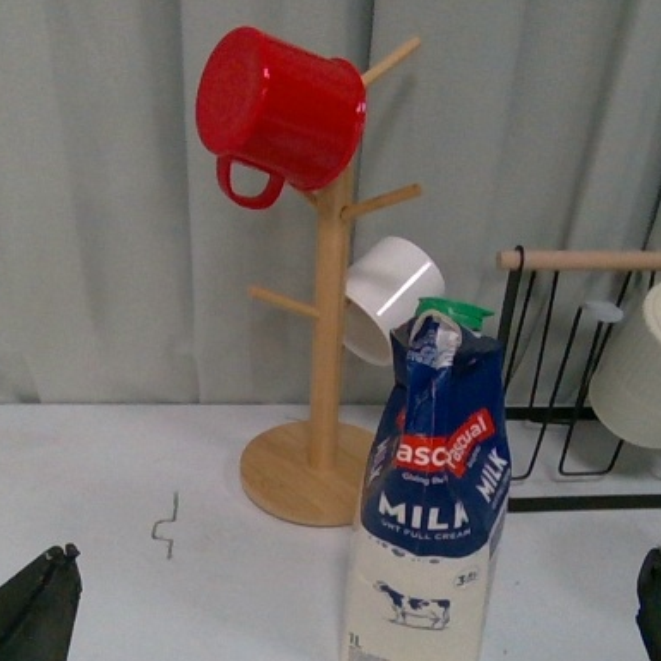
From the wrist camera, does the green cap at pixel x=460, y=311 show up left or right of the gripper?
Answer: Looks like right.
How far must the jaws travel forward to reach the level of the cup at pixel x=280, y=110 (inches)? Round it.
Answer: 12 in in the pointing direction.
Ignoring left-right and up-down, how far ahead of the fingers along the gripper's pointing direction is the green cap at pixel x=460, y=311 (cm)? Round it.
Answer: I'd say 21 cm.
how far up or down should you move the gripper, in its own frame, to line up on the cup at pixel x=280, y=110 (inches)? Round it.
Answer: You'd move 1 in up.
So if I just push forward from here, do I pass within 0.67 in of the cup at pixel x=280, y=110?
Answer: No.
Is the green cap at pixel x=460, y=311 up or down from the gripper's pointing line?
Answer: You'd move down.
